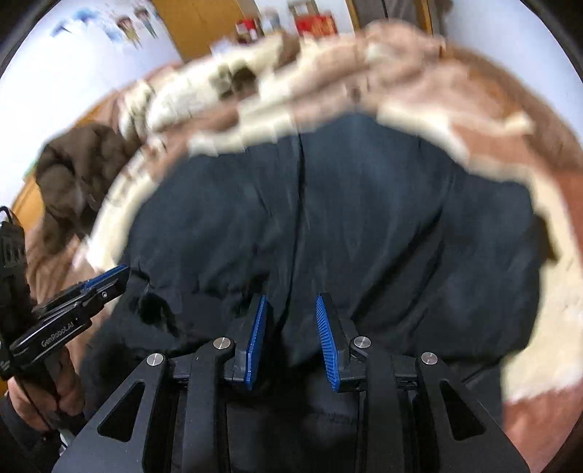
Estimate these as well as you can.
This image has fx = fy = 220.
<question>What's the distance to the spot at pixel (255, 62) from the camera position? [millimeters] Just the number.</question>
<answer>438</answer>
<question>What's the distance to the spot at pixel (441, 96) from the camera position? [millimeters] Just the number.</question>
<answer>307</answer>
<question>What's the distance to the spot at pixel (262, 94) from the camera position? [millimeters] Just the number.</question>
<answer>453</answer>
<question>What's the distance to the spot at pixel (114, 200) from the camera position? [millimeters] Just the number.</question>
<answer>468</answer>
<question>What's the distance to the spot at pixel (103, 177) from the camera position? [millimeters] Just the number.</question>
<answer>492</answer>
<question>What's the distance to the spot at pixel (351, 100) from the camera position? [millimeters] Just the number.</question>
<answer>373</answer>
